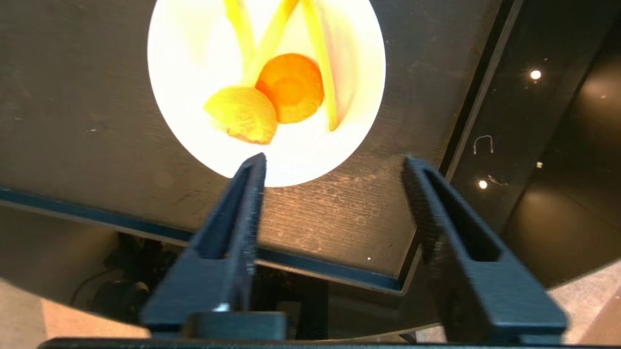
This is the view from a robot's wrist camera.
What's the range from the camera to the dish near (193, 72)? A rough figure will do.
186 mm.
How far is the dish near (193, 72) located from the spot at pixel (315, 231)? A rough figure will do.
140 mm.
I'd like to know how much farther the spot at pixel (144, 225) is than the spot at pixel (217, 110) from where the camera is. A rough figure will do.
70 mm.
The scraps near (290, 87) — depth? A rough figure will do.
195 mm.
